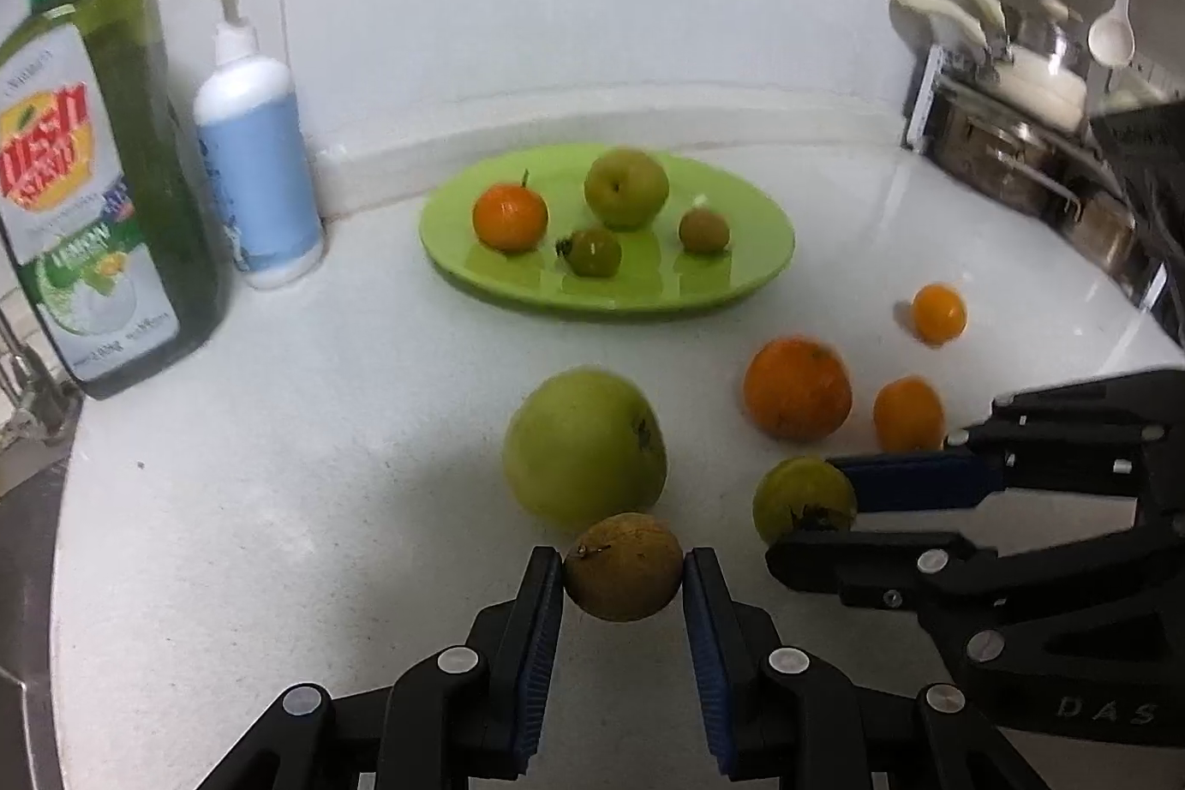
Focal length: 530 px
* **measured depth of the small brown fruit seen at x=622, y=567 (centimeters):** 11.1
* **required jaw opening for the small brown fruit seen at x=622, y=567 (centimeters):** 2.6
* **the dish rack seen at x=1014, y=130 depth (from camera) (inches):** 16.7
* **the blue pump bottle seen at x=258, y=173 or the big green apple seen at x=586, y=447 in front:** big green apple
